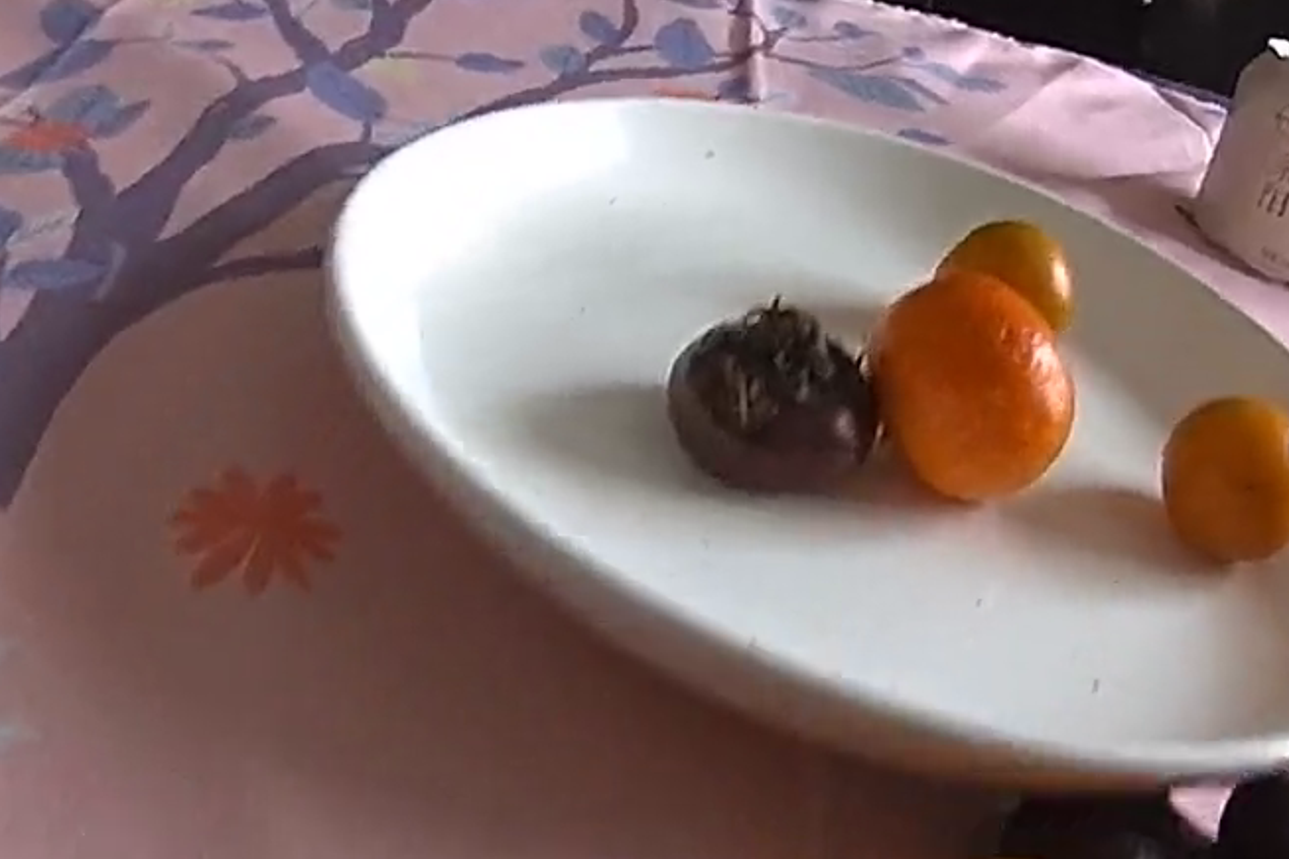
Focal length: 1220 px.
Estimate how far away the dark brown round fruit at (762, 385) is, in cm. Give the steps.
True size ~ 3.7 cm
Opposite edges: (731, 322), (816, 492)
Size in the image = sqrt((816 - 731)**2 + (492 - 322)**2) = 190 px
Depth = focal length * true size / size in the image = 1220 * 3.7 / 190 = 23.8 cm
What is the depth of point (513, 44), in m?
0.443
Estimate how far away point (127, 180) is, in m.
0.325
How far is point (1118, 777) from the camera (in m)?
0.155
